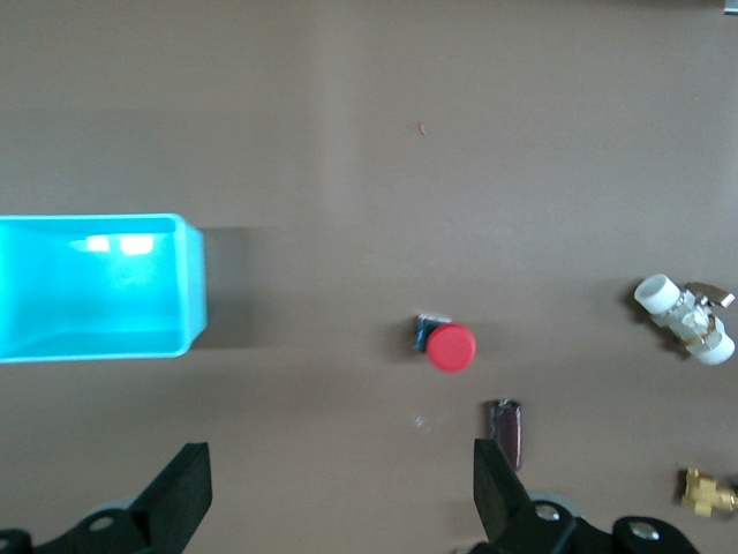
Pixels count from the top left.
The width of the red button is 37 mm.
Judging by eye, the red button is 345 mm from the camera.
